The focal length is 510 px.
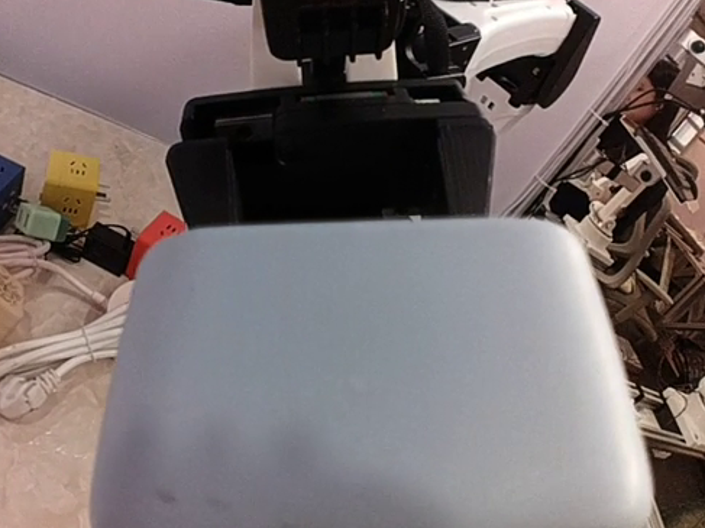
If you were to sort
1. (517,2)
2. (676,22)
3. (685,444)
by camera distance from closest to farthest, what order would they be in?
1. (517,2)
2. (676,22)
3. (685,444)

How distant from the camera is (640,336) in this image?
2.65m

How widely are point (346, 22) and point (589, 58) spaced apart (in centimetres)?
75.6

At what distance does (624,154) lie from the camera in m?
0.84

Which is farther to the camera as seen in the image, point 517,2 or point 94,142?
point 94,142

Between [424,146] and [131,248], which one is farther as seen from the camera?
[131,248]

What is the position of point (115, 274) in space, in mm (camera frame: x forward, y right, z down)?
(493, -246, 11)

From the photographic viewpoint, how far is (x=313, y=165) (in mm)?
166

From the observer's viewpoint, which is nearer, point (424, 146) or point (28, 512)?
point (424, 146)

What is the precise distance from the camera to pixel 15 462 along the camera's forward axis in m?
0.31

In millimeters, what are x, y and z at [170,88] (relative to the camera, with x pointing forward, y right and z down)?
(720, -280, -268)

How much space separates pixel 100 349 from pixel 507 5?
0.42 m

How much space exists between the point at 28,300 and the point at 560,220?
4.725 ft

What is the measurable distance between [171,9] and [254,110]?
0.62 m

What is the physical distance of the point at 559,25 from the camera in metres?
0.39

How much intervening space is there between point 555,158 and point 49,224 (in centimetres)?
75.9

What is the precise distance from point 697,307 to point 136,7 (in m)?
3.81

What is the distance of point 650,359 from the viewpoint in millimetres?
2648

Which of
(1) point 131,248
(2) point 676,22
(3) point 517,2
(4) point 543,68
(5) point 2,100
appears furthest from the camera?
(2) point 676,22

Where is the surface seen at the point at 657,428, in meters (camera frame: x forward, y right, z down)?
(0.891, 0.630, 0.342)

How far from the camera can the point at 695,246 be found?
11.263 ft

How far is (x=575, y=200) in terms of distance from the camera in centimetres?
143.9

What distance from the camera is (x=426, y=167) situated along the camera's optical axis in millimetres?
166
